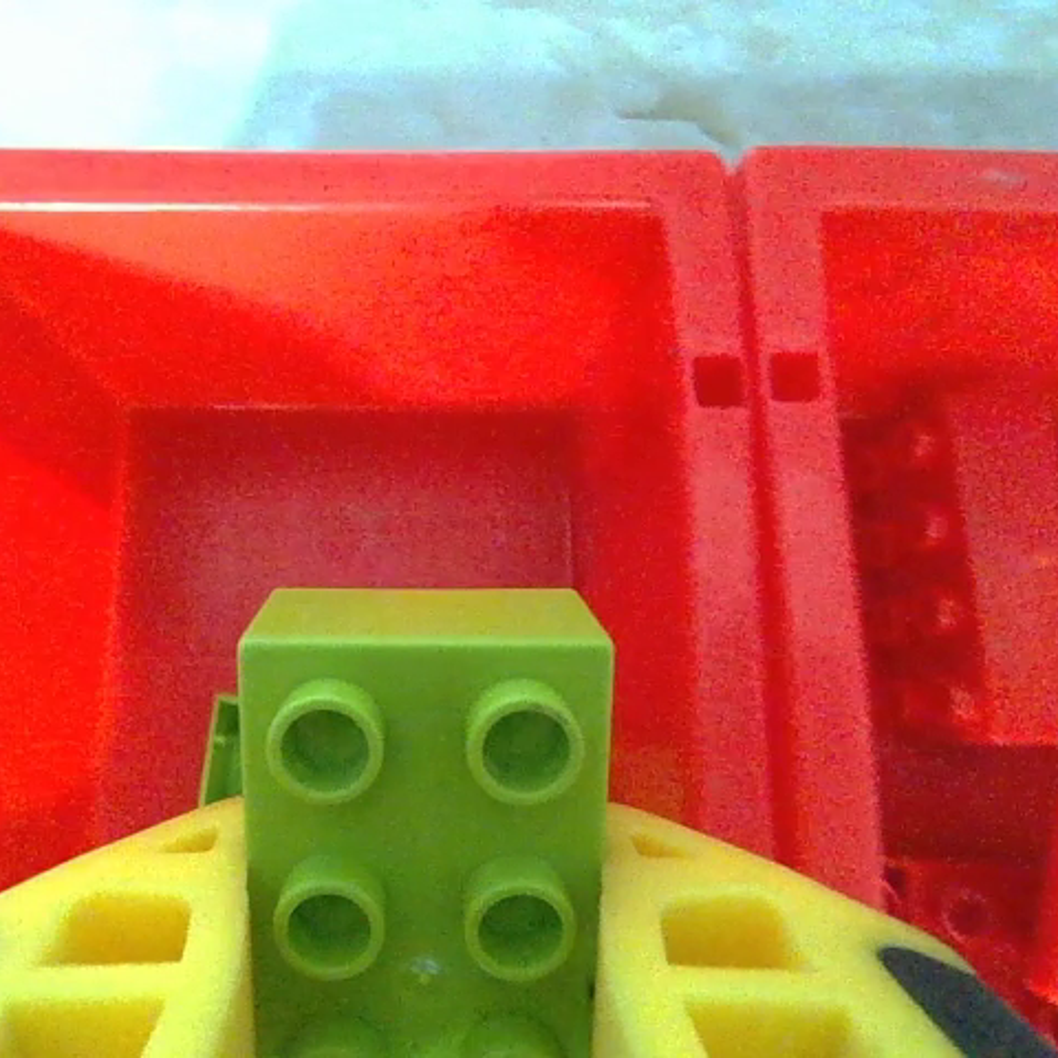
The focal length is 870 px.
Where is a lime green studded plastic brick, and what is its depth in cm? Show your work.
Position in the image: (426, 728)
Edge pixels: (247, 824), (602, 824)
Size in the image = 602 − 247 = 355 px
Real size ≈ 2.9 cm
Depth = focal length × real size / size in the image = 870 × 2.9 / 355 = 7.1 cm
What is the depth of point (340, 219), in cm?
12.1
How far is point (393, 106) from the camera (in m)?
0.212
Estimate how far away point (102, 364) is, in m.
0.167
